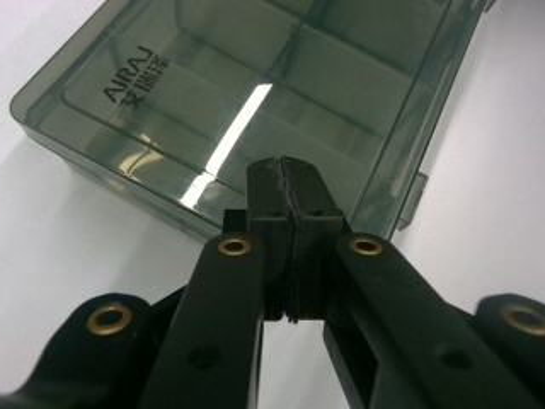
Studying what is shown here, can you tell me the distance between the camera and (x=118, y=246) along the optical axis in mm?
157

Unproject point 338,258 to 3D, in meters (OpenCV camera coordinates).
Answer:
(0.013, 0.011, 0.076)

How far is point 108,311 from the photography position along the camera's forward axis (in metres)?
0.062

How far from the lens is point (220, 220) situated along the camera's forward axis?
12.5 centimetres

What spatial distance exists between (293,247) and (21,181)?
0.458ft

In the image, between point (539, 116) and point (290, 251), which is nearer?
point (290, 251)

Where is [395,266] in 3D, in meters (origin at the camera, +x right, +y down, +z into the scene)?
(0.024, 0.012, 0.073)

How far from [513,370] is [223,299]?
0.045 m

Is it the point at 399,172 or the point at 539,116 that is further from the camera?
the point at 539,116

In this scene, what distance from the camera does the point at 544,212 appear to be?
200 millimetres

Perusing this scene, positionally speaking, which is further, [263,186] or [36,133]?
[36,133]

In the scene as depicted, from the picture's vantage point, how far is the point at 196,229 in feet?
0.446

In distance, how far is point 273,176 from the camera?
0.345 feet

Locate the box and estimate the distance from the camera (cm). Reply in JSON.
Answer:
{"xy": [232, 94], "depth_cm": 14.5}

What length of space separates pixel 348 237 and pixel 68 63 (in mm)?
119

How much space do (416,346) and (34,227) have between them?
0.522 feet

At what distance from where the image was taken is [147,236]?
161 mm

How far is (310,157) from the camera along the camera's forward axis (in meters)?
0.142
